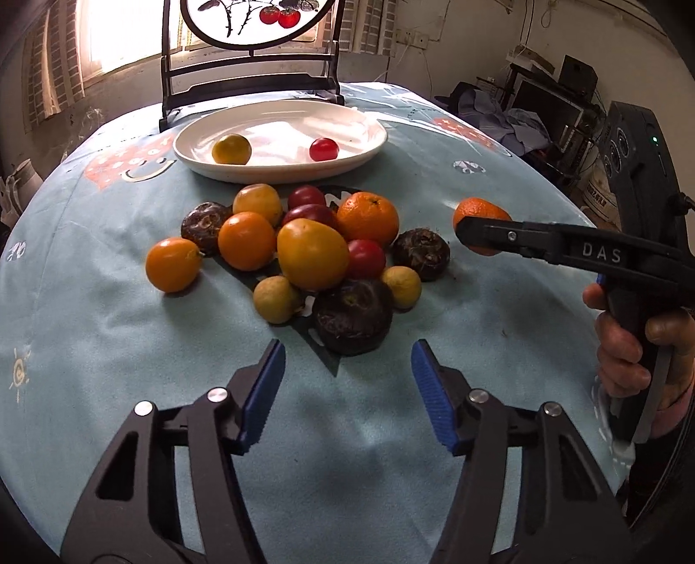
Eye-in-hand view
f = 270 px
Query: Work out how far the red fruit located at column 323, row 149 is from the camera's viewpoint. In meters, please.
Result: 0.245 meters.
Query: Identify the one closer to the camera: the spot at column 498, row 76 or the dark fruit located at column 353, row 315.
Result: The dark fruit located at column 353, row 315.
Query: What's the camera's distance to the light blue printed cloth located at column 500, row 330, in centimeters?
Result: 16.2 centimeters.
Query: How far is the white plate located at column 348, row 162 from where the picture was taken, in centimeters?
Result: 21.8 centimeters.
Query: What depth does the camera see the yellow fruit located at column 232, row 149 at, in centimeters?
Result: 21.4 centimeters.
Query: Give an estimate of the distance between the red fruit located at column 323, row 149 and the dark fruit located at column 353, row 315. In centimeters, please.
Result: 18.5 centimeters.
